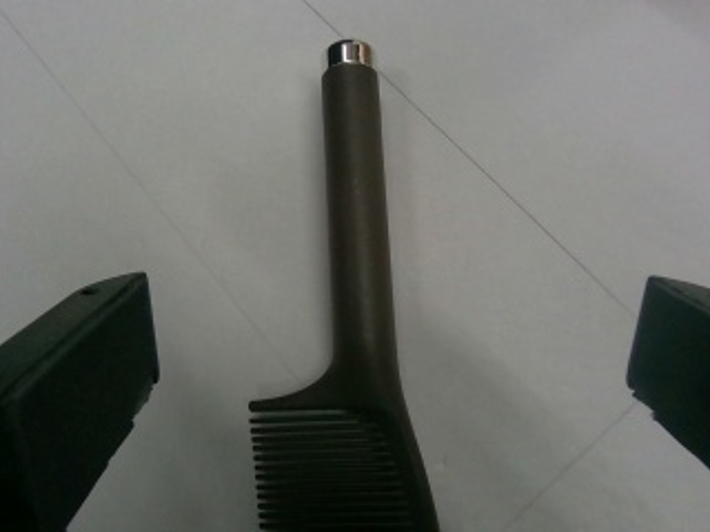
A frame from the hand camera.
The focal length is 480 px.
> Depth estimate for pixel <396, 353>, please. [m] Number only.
0.144
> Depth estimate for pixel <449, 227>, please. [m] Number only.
0.161
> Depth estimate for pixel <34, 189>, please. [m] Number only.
0.170
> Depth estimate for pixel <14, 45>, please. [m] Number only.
0.185
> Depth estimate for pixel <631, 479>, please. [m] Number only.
0.141
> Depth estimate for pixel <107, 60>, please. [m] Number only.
0.182
